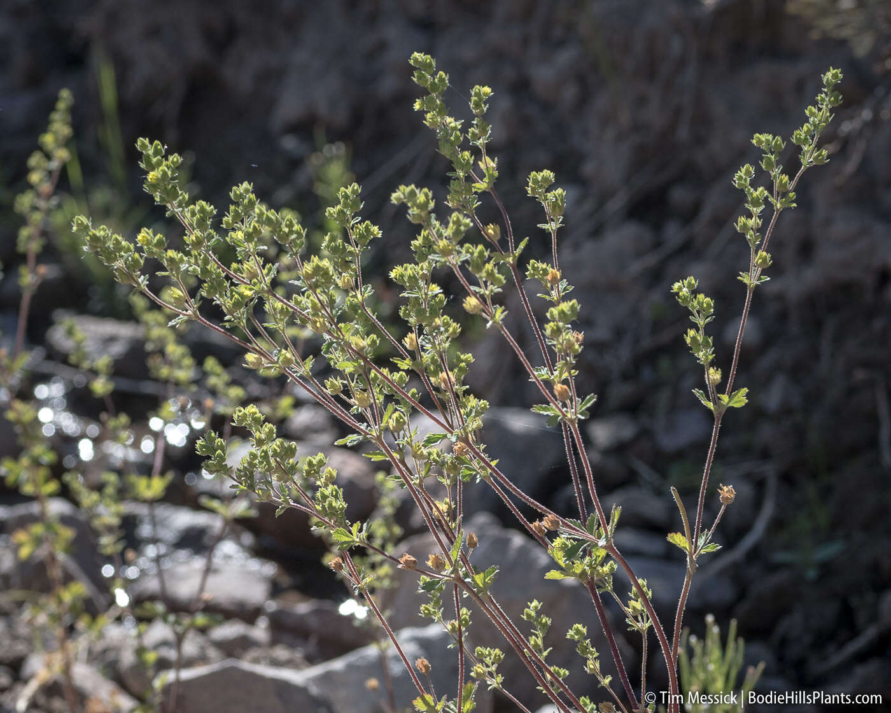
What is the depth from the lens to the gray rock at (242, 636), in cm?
357.4
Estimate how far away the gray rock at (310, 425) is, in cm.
512.1
